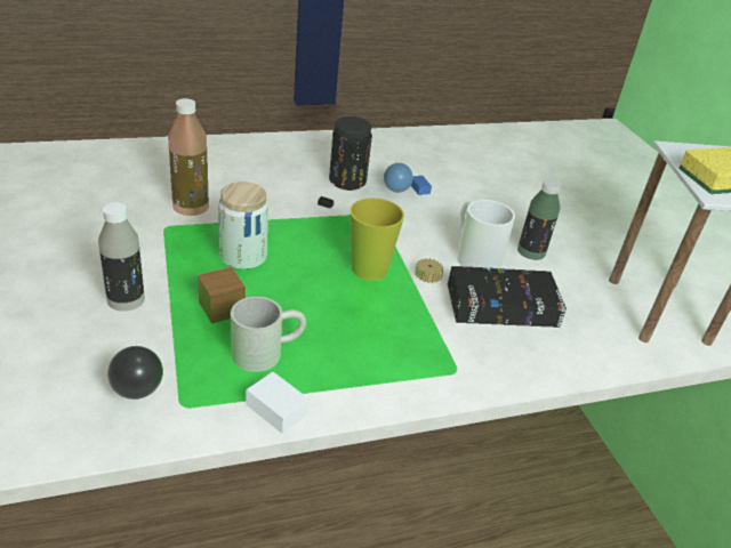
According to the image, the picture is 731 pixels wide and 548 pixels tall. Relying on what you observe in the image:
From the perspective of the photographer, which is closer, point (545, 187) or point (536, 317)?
point (536, 317)

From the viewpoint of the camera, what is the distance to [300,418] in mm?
904

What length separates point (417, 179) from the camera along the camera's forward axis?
1392mm

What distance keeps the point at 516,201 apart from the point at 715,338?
45.3 cm

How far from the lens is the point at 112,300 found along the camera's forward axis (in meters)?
1.026

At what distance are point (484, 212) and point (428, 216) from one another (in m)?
0.141

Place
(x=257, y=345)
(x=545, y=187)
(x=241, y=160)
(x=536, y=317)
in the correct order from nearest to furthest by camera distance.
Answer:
(x=257, y=345) < (x=536, y=317) < (x=545, y=187) < (x=241, y=160)

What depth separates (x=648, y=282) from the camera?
4.032 feet

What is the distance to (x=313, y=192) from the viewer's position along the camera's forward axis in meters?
1.351

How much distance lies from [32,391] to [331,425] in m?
0.377

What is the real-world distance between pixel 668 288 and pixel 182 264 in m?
0.734

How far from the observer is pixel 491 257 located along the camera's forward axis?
3.863ft

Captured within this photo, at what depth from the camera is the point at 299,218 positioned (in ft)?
4.177

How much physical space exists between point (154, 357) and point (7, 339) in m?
0.234

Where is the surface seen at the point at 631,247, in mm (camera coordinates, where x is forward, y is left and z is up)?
(1168, -432, 44)

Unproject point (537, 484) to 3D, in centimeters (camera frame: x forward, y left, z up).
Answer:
(182.3, -43.6, -53.5)

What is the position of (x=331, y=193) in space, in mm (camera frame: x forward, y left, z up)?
(1354, 63, 152)

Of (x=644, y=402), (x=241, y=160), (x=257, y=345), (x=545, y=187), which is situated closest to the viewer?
(x=257, y=345)

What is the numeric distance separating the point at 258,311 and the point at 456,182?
0.608 metres

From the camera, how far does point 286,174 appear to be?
1394mm

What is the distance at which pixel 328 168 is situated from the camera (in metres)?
1.429

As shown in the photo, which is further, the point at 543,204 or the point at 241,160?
the point at 241,160

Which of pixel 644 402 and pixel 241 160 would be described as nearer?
pixel 241 160
